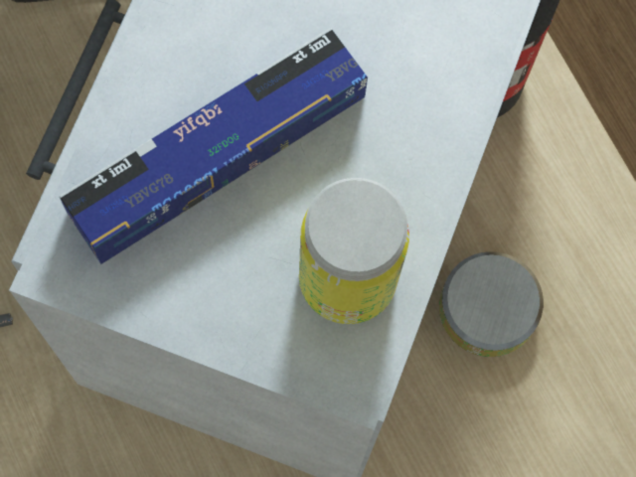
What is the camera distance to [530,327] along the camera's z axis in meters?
1.195

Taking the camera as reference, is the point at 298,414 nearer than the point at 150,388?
Yes

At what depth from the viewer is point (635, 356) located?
1.226 metres

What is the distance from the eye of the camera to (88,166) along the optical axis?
93.2cm

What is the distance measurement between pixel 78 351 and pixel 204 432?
19.5cm

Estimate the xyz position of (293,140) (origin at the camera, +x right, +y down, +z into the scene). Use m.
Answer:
(-0.016, -0.064, 0.936)

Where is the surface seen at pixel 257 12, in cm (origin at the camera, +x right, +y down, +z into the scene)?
(-4.0, -15.2, 96.6)

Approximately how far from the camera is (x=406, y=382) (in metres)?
1.215

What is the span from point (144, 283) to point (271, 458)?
32.6 cm

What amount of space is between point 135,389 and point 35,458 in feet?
0.463

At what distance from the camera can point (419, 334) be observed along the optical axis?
1227 mm

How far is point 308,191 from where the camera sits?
0.931 m

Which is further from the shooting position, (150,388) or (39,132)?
(39,132)

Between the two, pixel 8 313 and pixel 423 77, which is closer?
pixel 423 77

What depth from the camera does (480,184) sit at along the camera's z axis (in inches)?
49.88

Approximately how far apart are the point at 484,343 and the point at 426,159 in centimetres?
29.5

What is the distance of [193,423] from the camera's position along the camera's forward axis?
46.06 inches
